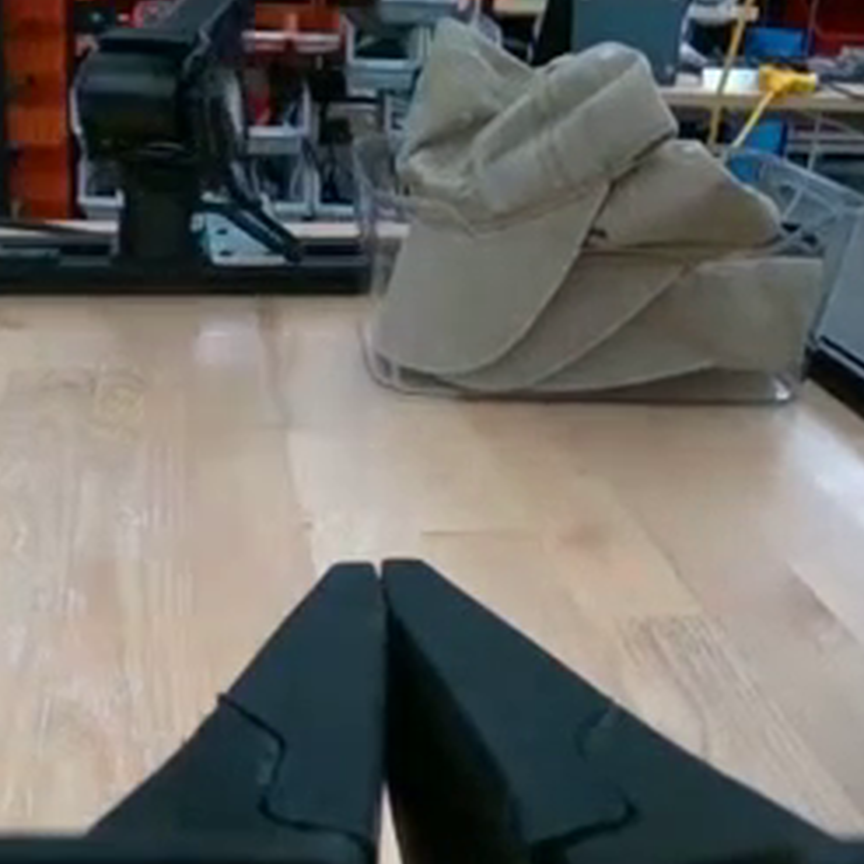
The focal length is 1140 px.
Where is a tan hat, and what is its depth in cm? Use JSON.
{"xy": [522, 138], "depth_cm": 57.0}
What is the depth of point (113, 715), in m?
0.351
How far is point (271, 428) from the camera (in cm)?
55.2
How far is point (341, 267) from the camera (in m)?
0.748
